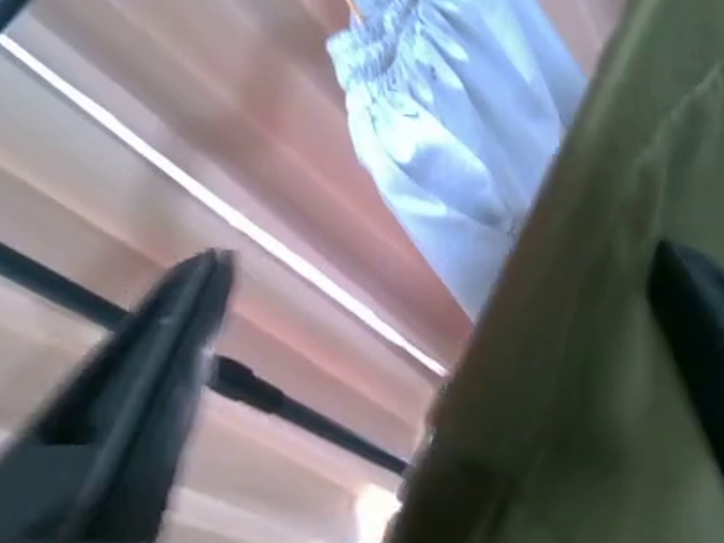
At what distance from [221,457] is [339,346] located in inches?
9.68

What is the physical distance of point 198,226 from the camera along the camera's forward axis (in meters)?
0.676

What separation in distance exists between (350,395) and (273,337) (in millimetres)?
202

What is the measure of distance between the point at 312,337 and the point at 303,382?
87 millimetres

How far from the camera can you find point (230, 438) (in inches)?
34.42

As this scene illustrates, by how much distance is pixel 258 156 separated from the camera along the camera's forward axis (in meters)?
0.686

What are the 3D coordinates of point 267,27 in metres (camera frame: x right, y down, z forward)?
(-0.097, -0.257, 0.622)

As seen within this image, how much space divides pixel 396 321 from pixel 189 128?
437 millimetres

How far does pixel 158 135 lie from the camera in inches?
24.11

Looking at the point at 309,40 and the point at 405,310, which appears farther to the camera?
the point at 405,310

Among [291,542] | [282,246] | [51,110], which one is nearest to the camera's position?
[51,110]

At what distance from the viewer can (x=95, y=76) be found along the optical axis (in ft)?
1.844

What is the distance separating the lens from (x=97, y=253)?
0.648 m

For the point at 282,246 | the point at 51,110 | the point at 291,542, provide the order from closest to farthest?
the point at 51,110
the point at 282,246
the point at 291,542

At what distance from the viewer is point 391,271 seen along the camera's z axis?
86.7 cm

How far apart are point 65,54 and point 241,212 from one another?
9.23 inches

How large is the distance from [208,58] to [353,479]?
79.4 centimetres

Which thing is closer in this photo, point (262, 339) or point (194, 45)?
point (194, 45)

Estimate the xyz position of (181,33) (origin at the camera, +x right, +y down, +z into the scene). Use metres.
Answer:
(-0.176, -0.235, 0.587)

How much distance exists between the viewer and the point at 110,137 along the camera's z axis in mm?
587

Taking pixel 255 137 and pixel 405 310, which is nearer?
pixel 255 137

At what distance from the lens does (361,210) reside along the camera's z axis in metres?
0.792

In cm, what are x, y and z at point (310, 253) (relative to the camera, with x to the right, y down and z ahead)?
(-6.5, -2.4, 77.5)
